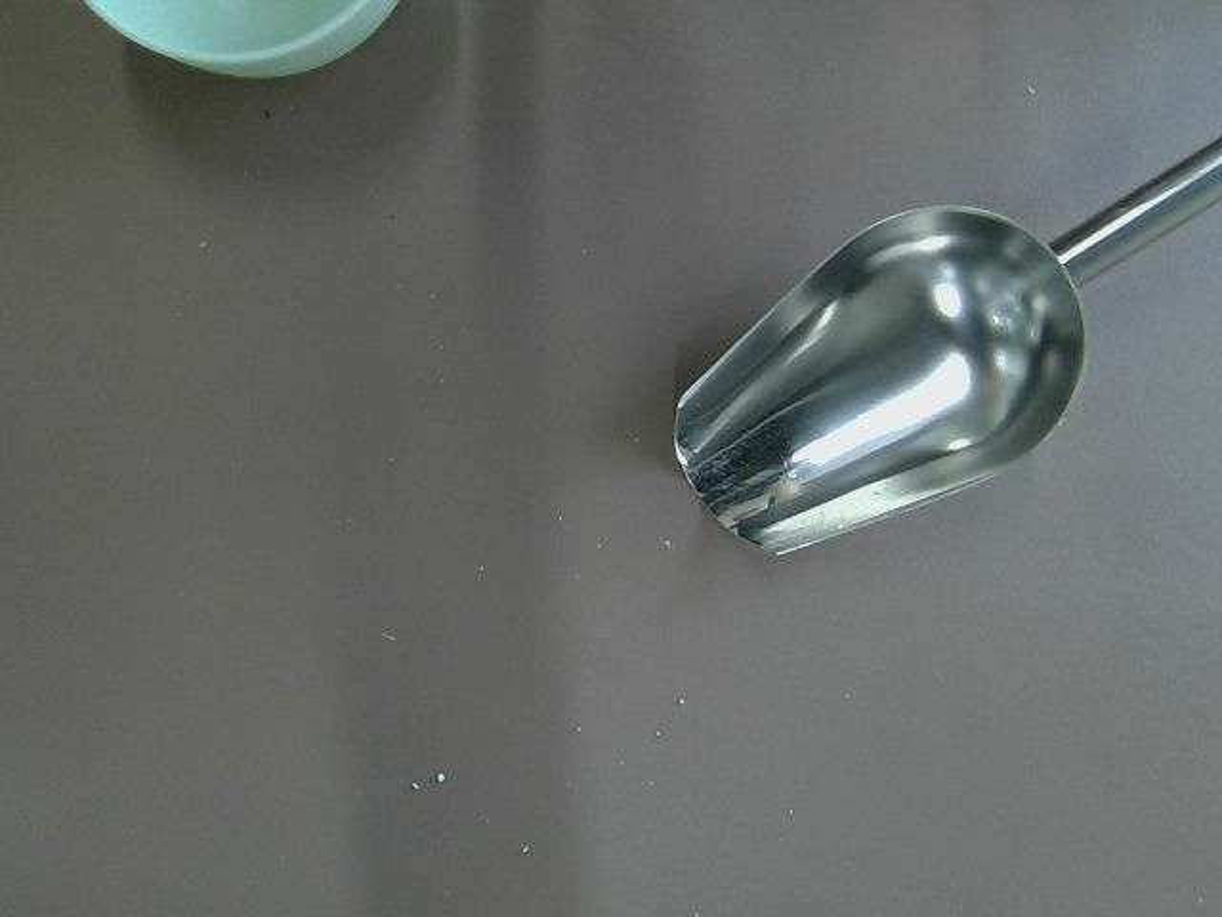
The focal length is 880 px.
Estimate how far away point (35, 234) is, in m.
0.358
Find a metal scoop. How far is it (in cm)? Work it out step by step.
Position in the image: (919, 362)
Endpoints: (914, 210), (1013, 458)
Size in pixels = sqrt((1013 - 914)^2 + (458 - 210)^2) = 267 px
Real size: about 9.5 cm
Depth = focal length * real size / size in pixels = 880 * 9.5 / 267 = 31.3 cm
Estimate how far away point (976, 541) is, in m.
0.345
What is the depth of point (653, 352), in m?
0.348
